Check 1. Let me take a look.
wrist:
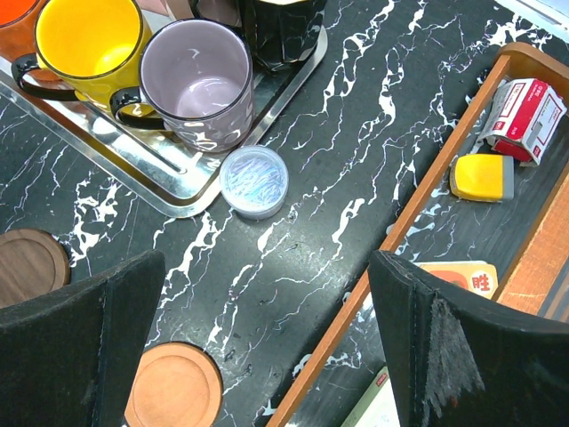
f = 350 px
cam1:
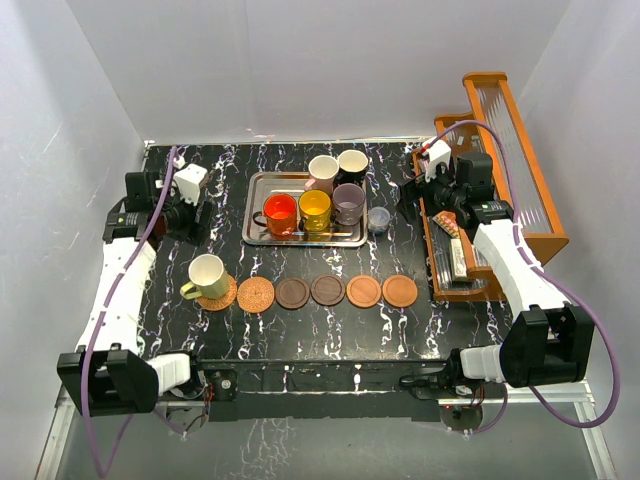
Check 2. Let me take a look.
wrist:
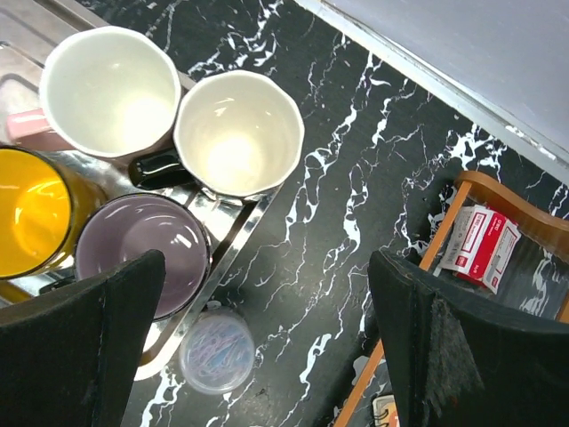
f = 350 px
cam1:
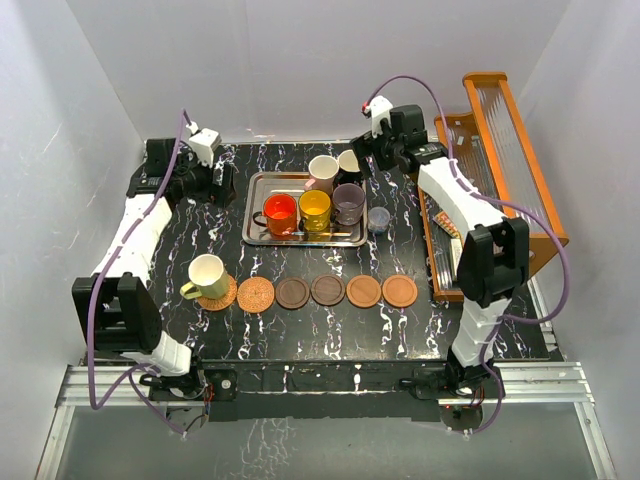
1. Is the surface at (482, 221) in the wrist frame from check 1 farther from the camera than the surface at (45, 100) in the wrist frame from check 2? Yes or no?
Yes.
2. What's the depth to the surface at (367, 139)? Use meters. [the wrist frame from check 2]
Around 0.361 meters.
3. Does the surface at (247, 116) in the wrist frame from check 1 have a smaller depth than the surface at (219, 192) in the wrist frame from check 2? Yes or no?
No.
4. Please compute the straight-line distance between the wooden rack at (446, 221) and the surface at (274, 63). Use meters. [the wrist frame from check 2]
Around 0.232 meters.
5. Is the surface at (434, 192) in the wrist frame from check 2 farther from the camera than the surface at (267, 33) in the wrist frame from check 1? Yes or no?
Yes.
